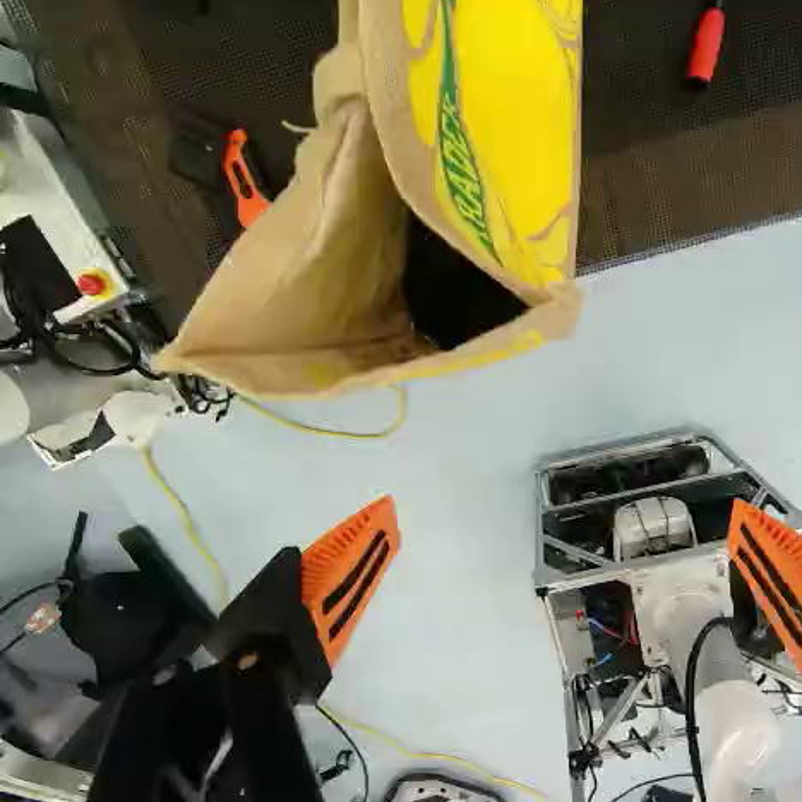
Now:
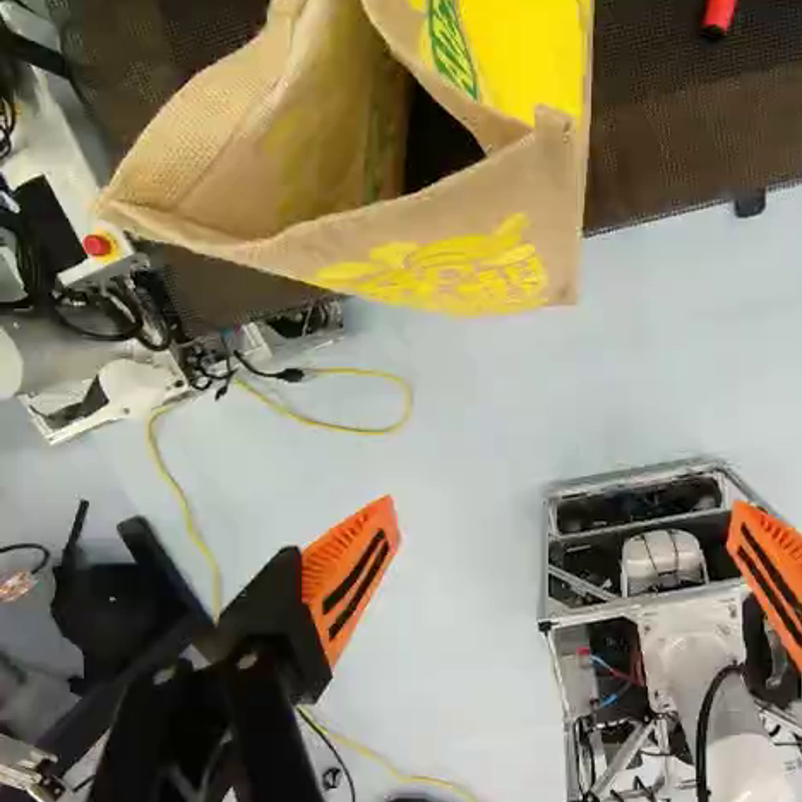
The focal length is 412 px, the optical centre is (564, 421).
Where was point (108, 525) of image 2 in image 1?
[110, 537]
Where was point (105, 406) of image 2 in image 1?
[111, 439]
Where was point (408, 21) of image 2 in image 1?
[426, 168]
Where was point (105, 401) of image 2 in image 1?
[111, 434]
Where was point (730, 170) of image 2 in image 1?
[717, 210]
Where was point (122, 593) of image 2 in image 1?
[129, 601]
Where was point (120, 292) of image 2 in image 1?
[115, 322]
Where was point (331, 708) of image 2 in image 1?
[342, 695]
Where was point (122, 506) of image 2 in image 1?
[122, 516]
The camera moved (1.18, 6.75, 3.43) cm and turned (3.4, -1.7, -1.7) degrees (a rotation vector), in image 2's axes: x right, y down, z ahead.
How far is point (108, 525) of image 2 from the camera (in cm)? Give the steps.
Match in image 1: (110, 537)
Lens distortion: too large to triangulate
Depth by eye ≈ 126.4 cm
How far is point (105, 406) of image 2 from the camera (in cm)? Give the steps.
Match in image 1: (111, 439)
Lens distortion: too large to triangulate
Depth by eye ≈ 62.4 cm
